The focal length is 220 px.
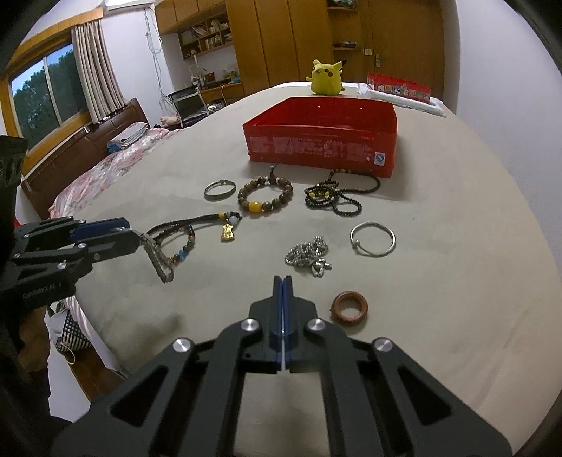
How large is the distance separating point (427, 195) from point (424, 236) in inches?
3.30

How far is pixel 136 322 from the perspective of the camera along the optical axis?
0.560ft

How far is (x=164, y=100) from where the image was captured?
234.1cm

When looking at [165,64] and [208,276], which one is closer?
[208,276]

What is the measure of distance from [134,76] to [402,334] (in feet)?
10.902

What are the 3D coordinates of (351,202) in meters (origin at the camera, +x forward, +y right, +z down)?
(0.251, 0.085, -0.034)

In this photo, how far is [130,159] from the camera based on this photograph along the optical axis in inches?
60.87

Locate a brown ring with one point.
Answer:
(350, 309)

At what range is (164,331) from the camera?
164mm

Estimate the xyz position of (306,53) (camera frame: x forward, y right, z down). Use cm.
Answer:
(161.4, 25.4, -177.6)

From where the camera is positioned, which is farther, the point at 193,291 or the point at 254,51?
the point at 254,51

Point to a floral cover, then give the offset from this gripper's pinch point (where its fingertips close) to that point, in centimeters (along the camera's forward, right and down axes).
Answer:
(105, 169), offset (139.9, -172.8, -63.8)

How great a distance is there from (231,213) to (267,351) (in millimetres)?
200

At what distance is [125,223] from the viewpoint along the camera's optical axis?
6.17 inches

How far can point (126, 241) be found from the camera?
0.430 ft

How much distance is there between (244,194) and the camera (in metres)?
0.284

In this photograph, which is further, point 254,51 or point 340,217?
point 254,51

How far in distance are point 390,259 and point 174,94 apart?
2.710 metres

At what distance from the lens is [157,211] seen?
0.299 meters
